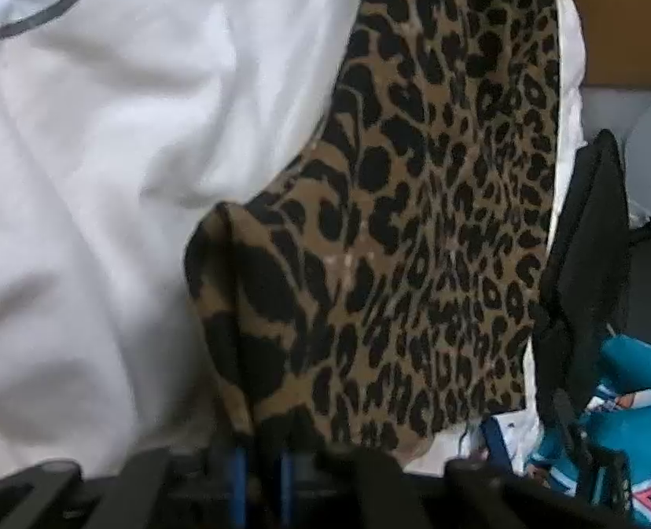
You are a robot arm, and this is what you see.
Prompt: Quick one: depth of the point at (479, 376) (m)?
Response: ~0.367 metres.

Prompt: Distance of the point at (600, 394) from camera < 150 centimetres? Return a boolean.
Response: True

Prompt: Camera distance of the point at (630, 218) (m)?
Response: ~0.693 metres.

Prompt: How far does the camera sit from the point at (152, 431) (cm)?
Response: ~15.9 centimetres.

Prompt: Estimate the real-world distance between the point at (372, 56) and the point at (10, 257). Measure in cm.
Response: ~14.2 centimetres.

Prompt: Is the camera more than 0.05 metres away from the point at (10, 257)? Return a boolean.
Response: True

